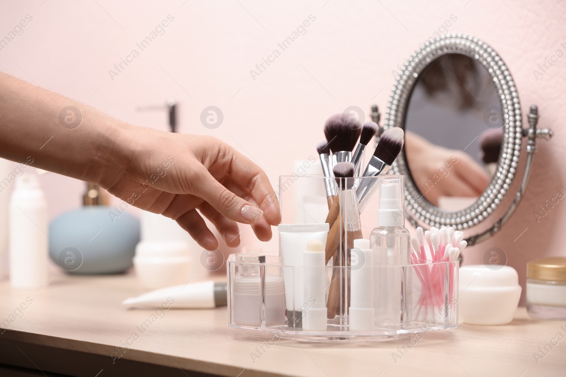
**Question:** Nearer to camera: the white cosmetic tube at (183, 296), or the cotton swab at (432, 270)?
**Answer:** The cotton swab sits closer.

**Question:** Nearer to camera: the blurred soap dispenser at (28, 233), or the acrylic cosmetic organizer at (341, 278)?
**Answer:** The acrylic cosmetic organizer sits closer.

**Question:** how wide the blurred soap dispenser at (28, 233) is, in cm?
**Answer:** 4.1 cm

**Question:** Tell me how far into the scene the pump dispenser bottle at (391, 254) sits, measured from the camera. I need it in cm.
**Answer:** The depth is 62.1 cm.

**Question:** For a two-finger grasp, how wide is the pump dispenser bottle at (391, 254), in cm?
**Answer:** Around 2.7 cm across.

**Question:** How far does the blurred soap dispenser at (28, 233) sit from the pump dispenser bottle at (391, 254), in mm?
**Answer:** Somewhere around 473 mm.

